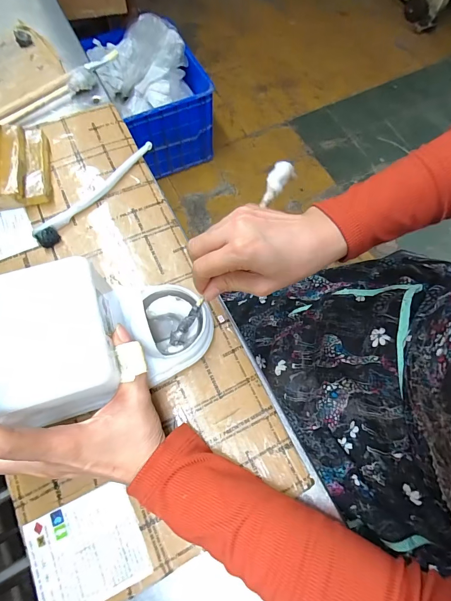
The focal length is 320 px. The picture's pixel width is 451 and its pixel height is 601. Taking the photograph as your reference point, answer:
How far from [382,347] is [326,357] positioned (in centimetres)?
6.3

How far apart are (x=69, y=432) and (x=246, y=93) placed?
1756 mm

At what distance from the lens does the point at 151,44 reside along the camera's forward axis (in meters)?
1.114

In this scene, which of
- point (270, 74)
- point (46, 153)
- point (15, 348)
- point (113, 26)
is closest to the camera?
point (15, 348)

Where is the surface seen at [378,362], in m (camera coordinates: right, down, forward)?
(0.143, 0.058, 0.302)

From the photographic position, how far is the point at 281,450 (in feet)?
0.956

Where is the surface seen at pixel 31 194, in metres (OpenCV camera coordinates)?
(-0.210, -0.115, 0.351)

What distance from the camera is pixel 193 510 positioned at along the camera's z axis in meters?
0.228

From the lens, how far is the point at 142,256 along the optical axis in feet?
1.146

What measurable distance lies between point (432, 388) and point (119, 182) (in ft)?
1.196

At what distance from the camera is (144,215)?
1.199 ft

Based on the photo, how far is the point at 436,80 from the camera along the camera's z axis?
165.7 cm

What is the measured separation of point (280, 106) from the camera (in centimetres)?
154.6

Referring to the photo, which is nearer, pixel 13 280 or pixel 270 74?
pixel 13 280

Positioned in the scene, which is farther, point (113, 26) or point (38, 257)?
point (113, 26)

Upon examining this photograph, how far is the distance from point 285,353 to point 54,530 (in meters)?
0.282

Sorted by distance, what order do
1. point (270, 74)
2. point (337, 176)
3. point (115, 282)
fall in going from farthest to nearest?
point (270, 74)
point (337, 176)
point (115, 282)

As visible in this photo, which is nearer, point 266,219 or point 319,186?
point 266,219

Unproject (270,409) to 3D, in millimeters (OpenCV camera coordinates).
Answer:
(42, 102, 303)

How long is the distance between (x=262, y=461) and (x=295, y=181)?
1.275 metres

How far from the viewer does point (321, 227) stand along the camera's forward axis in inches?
10.17

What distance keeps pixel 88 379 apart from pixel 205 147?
130.8 centimetres

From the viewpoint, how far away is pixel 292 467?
287 mm
